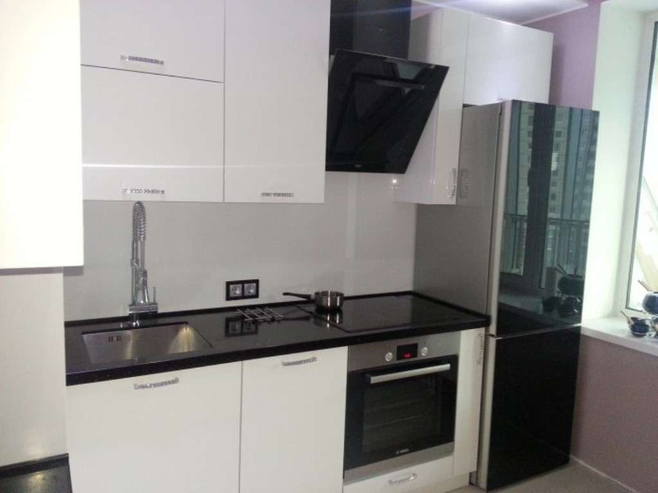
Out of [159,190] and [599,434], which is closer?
[159,190]

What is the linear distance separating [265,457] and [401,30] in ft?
6.42

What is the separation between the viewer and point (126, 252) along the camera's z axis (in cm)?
224

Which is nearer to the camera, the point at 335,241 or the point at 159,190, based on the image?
the point at 159,190

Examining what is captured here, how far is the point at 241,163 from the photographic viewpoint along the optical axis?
208 centimetres

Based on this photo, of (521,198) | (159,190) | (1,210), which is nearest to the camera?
(1,210)

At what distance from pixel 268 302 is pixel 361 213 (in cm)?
68

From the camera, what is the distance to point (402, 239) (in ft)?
9.68

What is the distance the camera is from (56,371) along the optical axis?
1239 mm

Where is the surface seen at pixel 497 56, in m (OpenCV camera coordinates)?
(0.84, -0.95, 2.63)

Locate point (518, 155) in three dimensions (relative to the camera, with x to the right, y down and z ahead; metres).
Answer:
(0.85, -0.41, 2.37)

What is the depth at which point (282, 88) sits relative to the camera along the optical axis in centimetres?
212

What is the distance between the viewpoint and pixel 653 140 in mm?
2793

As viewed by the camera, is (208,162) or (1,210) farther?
(208,162)

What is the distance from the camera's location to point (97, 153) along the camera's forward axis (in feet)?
6.00

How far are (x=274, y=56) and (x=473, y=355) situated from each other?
1.60 meters

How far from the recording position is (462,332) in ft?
7.97

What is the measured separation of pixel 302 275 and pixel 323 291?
5.6 inches

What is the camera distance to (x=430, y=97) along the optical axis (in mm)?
2424

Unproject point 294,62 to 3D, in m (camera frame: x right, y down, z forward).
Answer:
(-0.14, -0.75, 2.14)

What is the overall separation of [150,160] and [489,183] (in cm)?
147

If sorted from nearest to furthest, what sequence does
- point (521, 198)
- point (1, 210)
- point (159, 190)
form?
point (1, 210) < point (159, 190) < point (521, 198)

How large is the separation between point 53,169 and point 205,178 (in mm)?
1201
